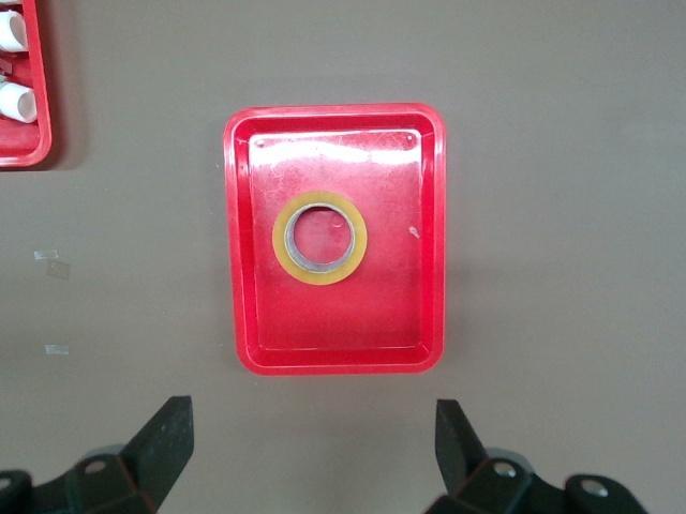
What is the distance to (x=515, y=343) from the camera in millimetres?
553

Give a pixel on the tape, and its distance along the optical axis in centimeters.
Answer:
(319, 276), 49.1 centimeters

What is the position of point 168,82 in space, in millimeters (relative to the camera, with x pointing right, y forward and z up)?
(-221, 514, 220)

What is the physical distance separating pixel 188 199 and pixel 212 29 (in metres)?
0.211

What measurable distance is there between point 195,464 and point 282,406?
0.510 feet

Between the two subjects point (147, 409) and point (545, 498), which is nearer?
point (545, 498)

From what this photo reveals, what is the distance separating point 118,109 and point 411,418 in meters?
0.559

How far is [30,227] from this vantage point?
543 millimetres

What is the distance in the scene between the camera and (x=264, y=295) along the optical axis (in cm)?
54.8

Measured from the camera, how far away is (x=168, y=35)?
506 mm

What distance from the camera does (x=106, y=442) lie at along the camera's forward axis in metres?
0.585

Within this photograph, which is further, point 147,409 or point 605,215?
point 147,409

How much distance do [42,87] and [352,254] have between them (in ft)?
1.376

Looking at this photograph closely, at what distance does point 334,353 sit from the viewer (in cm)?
55.0

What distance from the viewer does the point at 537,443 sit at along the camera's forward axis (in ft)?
1.878

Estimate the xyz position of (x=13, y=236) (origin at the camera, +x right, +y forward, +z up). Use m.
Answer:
(-0.441, 0.545, 0.030)

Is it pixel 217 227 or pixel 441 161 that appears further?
pixel 217 227

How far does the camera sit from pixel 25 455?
589 mm

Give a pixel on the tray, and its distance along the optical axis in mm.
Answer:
[418, 311], 546 mm
